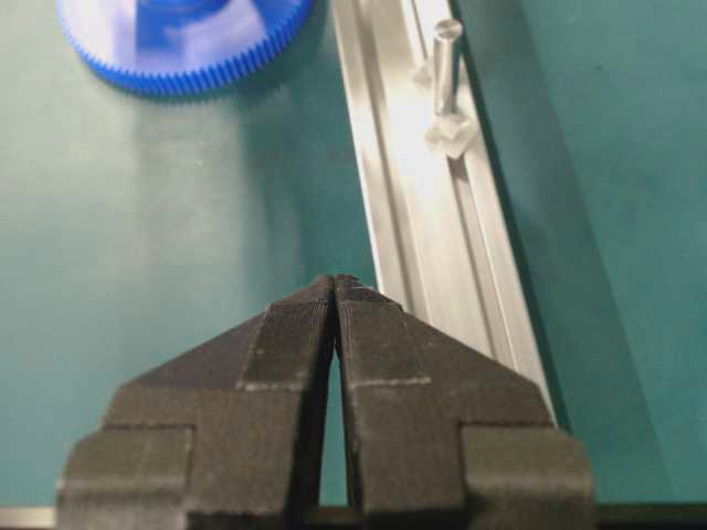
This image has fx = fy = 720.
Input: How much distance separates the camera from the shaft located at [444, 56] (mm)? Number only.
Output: 296
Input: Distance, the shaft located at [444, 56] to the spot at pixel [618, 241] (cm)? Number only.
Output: 11.7
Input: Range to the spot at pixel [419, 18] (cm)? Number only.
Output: 37.2
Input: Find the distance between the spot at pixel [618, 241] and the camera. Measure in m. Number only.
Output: 0.329
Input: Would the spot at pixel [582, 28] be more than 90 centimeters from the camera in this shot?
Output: no
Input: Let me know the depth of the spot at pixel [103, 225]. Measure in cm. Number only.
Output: 36.3
